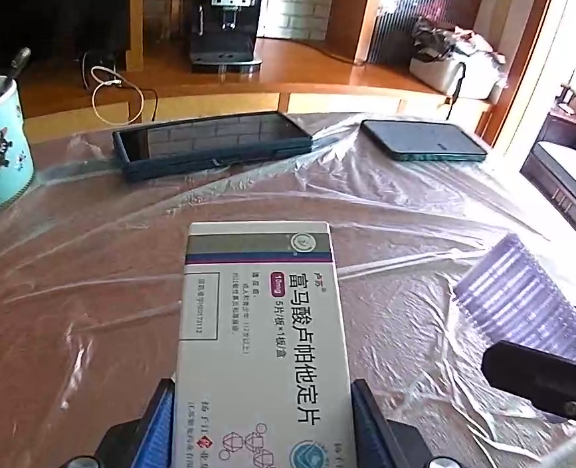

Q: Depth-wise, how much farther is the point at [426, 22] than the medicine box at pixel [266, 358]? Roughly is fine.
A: The point at [426, 22] is farther by 1.32 meters.
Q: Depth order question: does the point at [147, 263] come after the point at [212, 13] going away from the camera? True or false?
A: False.
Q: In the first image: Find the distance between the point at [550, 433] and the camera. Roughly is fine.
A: Depth: 0.18 meters.
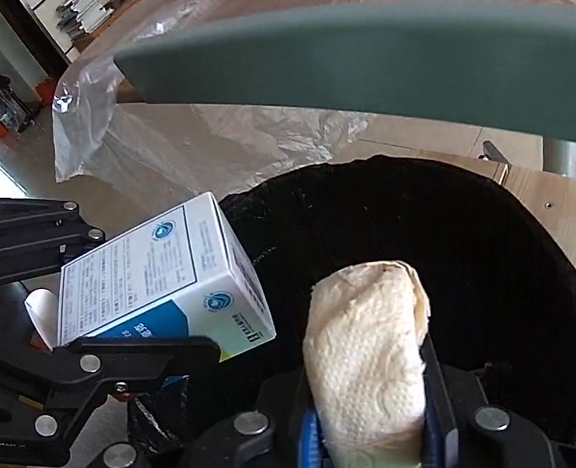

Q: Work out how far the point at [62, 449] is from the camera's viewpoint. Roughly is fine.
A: I'd estimate 0.10 meters.
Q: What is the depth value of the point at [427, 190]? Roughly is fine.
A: Roughly 0.22 meters.
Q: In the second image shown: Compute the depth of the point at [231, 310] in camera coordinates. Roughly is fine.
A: Approximately 0.14 meters.
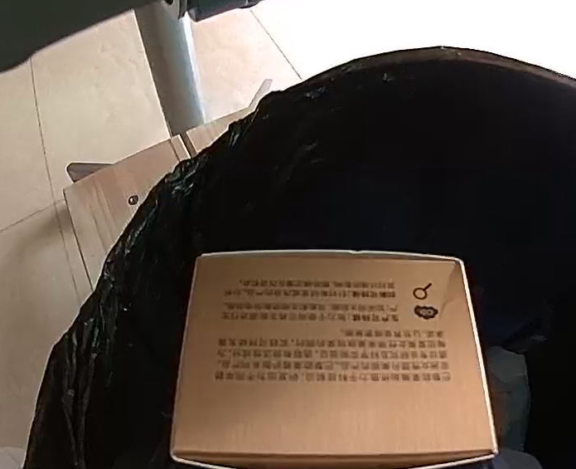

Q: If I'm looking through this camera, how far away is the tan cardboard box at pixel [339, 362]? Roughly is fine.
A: Around 0.09 meters.
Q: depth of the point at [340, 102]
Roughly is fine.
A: Around 0.16 meters.
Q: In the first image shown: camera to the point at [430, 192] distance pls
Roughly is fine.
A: 0.34 meters from the camera.
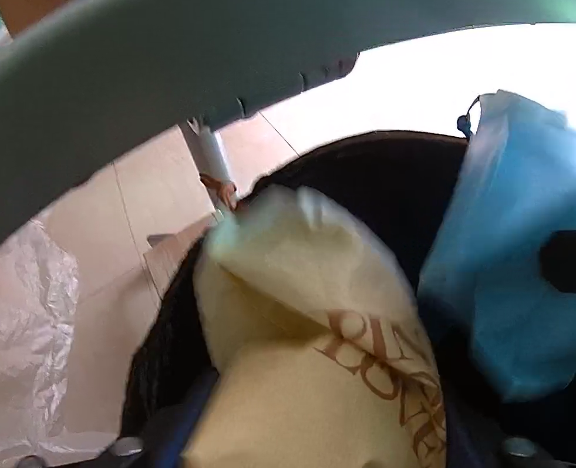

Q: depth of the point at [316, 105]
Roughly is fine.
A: 1.34 meters.
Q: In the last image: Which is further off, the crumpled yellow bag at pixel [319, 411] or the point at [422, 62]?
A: The point at [422, 62] is further away.
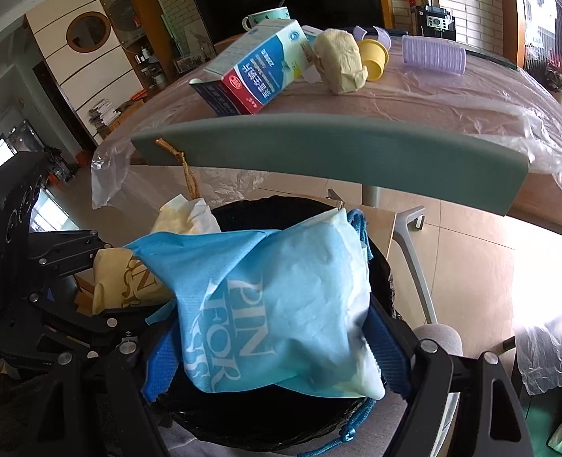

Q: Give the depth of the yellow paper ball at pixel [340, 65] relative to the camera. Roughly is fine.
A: The camera is 0.14 meters from the yellow paper ball at pixel [340, 65].
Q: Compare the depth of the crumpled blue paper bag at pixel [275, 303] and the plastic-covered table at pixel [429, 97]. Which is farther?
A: Farther: the plastic-covered table
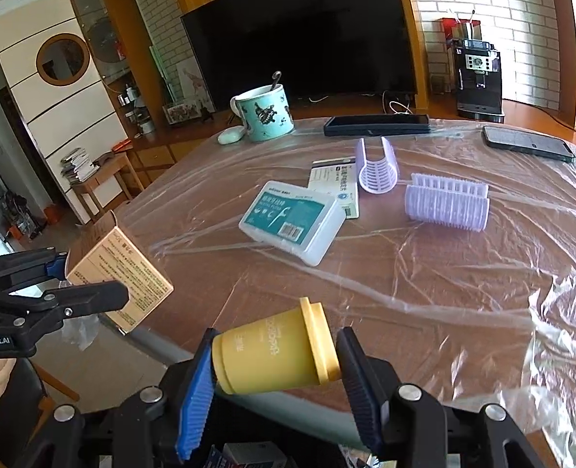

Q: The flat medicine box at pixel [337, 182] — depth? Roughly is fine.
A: Maybe 0.29 meters.
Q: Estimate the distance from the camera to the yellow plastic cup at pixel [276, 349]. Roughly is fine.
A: Roughly 0.09 meters.
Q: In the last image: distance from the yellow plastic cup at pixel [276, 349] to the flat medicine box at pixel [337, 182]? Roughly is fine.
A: The distance is about 0.22 meters.
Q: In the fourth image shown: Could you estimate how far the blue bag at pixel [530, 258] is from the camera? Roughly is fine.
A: Roughly 0.08 meters from the viewpoint.
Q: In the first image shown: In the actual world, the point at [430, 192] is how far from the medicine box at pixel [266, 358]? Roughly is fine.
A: ~0.28 meters
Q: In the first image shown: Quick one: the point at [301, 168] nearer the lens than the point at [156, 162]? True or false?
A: False.
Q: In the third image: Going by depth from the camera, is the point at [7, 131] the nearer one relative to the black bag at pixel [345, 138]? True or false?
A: False.
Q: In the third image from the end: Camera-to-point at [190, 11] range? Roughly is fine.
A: Estimated at 0.06 meters.
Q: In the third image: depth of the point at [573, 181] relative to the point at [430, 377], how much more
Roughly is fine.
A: Around 0.10 meters, I think.
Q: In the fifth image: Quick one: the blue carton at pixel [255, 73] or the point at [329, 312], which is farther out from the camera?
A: The blue carton at pixel [255, 73], by depth.
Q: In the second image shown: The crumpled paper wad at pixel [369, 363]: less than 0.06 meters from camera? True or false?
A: False.
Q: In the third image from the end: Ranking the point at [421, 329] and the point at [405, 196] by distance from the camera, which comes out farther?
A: I think the point at [405, 196].
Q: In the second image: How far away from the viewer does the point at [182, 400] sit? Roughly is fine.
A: Depth: 0.24 meters.
